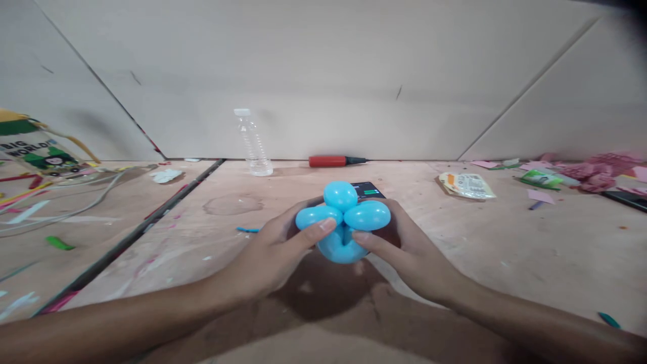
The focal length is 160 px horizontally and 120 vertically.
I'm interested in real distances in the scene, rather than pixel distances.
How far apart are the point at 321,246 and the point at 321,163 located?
0.398 metres

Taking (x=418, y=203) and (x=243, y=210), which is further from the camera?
(x=418, y=203)

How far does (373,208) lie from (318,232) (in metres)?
0.071

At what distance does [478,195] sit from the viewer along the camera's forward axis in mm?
434

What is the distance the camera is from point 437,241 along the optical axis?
31.0 cm

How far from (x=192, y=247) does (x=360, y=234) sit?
0.920 feet

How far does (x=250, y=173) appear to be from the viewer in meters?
0.480

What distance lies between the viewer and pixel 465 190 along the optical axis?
1.547 ft

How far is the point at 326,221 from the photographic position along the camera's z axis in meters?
0.163

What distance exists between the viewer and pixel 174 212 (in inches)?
13.24

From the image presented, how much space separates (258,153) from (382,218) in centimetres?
38.8

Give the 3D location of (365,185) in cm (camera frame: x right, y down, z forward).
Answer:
(9.4, 1.9, 45.1)

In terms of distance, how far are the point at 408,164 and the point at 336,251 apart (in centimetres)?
57.2

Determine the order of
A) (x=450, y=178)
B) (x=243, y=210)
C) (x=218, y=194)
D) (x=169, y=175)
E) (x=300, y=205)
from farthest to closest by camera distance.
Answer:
(x=450, y=178)
(x=169, y=175)
(x=218, y=194)
(x=243, y=210)
(x=300, y=205)

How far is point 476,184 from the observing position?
0.486 m

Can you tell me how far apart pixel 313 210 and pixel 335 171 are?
0.362 meters

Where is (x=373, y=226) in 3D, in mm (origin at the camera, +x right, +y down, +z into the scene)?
(46, 67, 177)

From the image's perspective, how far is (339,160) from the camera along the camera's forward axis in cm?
54.3

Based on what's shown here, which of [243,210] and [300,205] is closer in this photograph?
[300,205]

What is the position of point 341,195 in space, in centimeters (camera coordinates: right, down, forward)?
(1.3, 2.5, 20.0)

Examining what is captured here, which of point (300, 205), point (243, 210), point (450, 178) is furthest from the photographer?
point (450, 178)

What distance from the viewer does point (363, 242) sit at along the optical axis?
164 mm

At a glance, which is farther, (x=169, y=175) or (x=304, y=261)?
(x=169, y=175)
